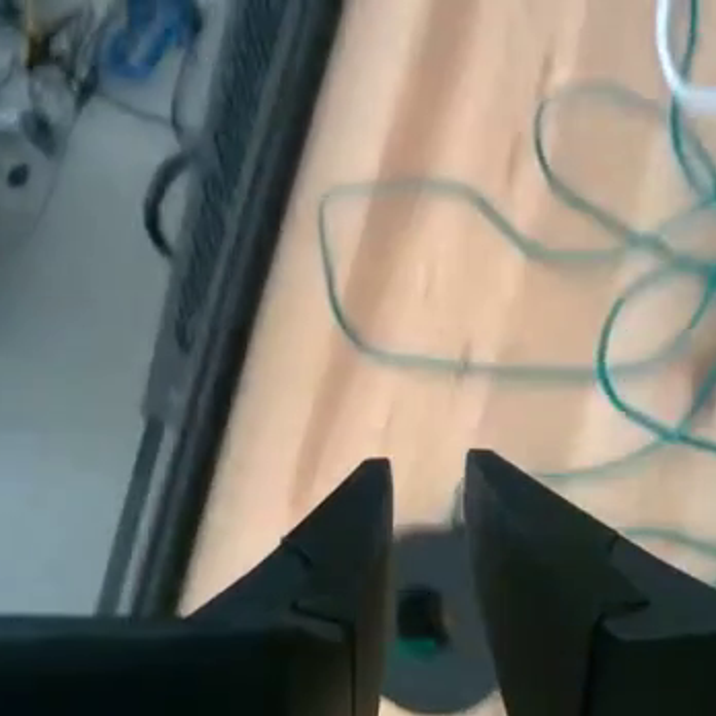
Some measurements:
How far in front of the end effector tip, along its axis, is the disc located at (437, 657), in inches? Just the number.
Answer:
4
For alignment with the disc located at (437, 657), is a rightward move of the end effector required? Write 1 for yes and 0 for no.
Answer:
1
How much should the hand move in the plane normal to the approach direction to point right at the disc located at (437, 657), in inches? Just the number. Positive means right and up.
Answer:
1, -5
